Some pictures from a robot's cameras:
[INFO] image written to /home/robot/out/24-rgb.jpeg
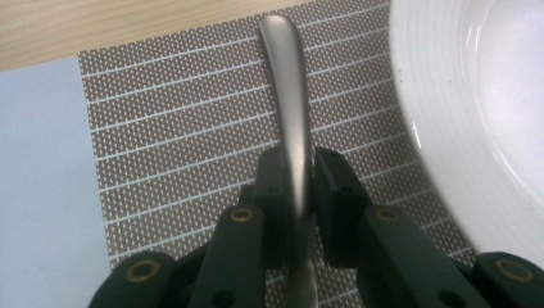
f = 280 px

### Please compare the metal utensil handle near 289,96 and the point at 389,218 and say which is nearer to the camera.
the point at 389,218

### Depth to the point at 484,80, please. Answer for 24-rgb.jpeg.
around 4.5 inches

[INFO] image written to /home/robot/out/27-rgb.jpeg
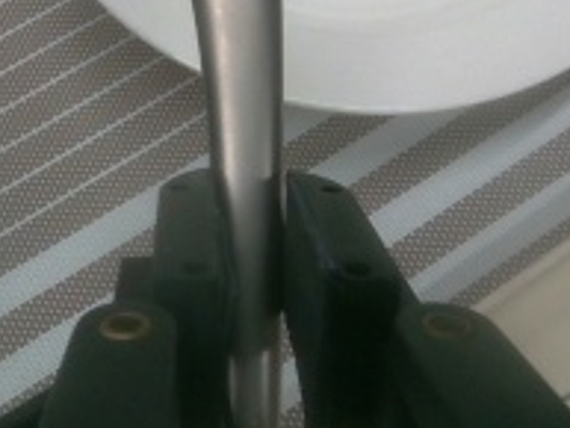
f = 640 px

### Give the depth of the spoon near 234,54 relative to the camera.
around 3.6 inches

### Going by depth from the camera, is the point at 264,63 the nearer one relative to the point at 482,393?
no

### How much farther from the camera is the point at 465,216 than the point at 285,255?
around 4.5 inches

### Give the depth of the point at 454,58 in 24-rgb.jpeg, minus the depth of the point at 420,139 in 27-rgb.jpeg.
-4.6 inches

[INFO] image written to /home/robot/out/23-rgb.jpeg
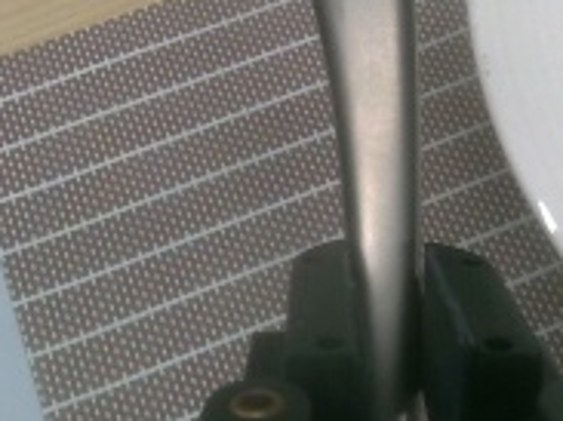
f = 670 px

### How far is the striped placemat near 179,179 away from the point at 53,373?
around 2.0 inches

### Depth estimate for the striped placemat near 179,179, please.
around 6.3 inches

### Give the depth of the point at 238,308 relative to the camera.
around 5.9 inches

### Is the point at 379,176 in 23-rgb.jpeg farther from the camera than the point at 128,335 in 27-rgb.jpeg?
yes

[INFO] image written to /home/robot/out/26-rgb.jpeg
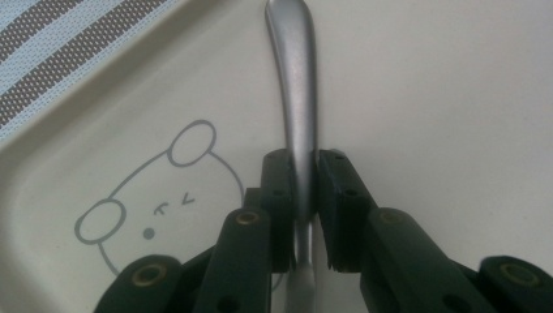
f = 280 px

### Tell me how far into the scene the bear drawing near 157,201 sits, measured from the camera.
around 4.4 inches

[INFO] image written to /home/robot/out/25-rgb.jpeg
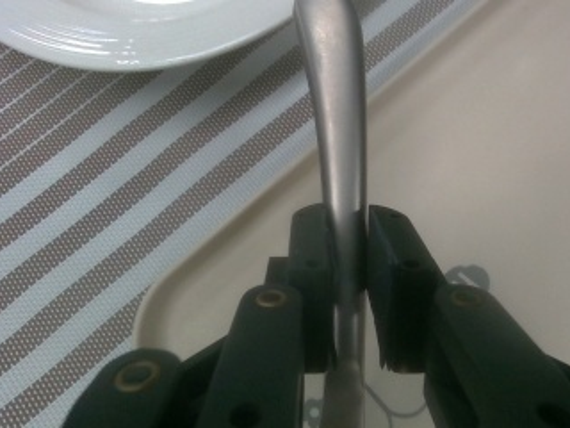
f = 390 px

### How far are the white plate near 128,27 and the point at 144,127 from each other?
around 1.7 inches

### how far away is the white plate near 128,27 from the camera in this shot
around 6.5 inches

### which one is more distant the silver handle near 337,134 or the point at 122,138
the point at 122,138

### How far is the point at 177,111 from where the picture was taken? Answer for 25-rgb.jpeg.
around 7.3 inches

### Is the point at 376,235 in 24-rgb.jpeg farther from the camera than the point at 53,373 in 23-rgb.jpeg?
no

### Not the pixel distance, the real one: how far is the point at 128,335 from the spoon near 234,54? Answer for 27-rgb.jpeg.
around 1.7 inches

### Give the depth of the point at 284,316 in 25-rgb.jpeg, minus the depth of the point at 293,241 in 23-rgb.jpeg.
-3.5 inches

